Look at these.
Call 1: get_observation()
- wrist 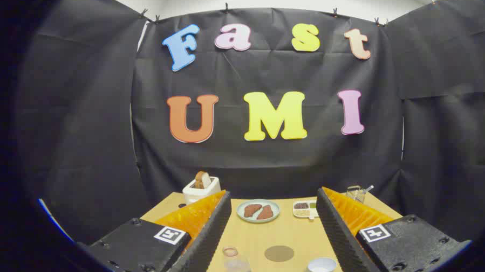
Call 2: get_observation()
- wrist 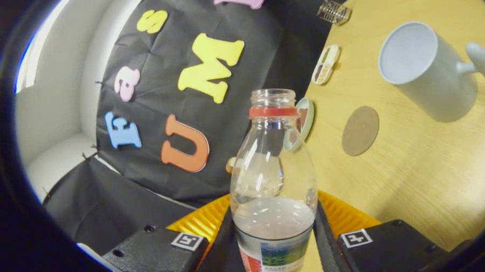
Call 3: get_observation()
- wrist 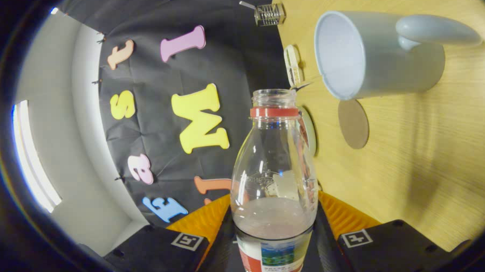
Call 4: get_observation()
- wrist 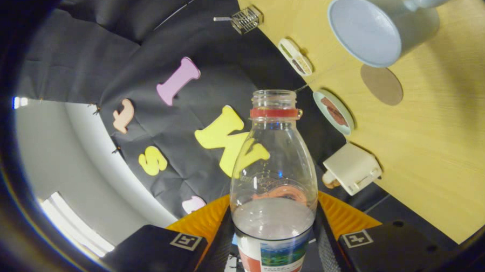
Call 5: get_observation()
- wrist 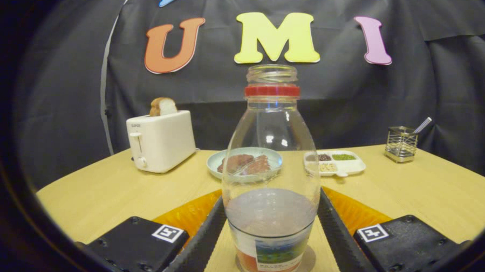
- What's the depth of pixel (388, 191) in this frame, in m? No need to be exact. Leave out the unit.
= 0.23
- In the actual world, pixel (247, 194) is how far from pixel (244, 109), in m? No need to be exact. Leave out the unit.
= 0.56
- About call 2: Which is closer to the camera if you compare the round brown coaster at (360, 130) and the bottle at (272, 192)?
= bottle
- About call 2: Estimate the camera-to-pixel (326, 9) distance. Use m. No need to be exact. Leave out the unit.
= 0.42
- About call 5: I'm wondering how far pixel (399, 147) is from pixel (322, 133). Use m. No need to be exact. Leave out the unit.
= 0.31
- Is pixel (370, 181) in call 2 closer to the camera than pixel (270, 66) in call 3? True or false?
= True.
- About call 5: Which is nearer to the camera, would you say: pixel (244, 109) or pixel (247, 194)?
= pixel (247, 194)
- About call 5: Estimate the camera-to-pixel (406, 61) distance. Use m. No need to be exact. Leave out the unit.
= 0.49
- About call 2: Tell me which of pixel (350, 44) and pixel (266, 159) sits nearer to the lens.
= pixel (266, 159)
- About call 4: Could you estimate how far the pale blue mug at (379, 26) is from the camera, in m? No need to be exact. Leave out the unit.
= 0.07
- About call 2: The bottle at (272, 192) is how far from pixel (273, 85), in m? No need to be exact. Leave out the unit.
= 0.72
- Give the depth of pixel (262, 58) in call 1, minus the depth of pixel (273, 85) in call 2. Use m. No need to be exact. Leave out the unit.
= 0.18
